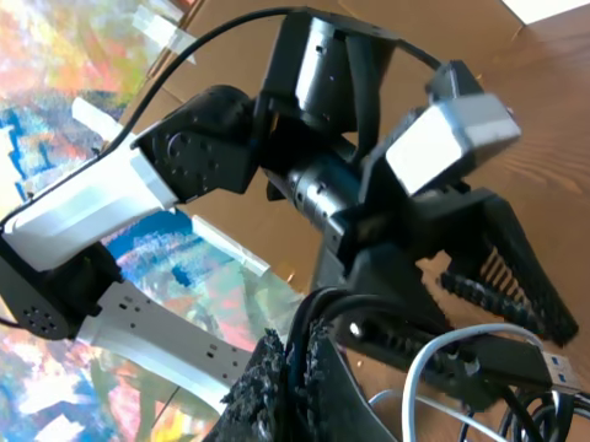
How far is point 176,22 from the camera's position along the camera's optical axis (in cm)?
86.3

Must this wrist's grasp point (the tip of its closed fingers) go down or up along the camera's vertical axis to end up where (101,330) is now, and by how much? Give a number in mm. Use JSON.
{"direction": "down", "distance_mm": 73}

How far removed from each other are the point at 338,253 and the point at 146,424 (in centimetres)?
120.1

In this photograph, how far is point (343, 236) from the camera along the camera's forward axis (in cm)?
19.2

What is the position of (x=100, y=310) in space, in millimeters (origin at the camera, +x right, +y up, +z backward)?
(-191, -87, -384)

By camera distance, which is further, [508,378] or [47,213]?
[47,213]

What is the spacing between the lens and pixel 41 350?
105.9cm

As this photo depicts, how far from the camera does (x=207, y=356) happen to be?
16.46 inches

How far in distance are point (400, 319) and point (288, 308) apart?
92.0 cm

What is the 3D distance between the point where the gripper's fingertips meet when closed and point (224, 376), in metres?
0.352

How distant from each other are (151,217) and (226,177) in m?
0.790

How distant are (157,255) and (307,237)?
15.17 inches

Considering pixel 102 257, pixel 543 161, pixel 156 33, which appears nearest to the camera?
pixel 102 257

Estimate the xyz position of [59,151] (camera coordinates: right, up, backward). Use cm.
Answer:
(-55.8, 16.5, -92.4)

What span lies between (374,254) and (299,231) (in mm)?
817

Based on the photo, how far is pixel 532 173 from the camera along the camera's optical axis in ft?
1.809

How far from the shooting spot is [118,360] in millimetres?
1081

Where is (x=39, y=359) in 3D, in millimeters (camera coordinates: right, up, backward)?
(-700, -379, -1067)

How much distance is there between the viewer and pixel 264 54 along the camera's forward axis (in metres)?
0.882

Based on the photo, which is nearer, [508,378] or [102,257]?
[508,378]

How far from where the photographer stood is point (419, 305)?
0.575ft

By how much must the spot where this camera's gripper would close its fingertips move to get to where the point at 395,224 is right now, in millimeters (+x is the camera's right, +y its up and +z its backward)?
(54, 33, -112)

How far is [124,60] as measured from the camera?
880 mm

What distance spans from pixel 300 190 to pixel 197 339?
0.821 feet

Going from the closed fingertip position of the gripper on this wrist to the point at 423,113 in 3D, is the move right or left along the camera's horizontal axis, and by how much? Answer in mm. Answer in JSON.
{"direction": "right", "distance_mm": 56}

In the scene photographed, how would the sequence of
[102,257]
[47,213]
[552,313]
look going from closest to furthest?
[552,313] → [47,213] → [102,257]

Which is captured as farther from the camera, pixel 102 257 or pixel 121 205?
pixel 102 257
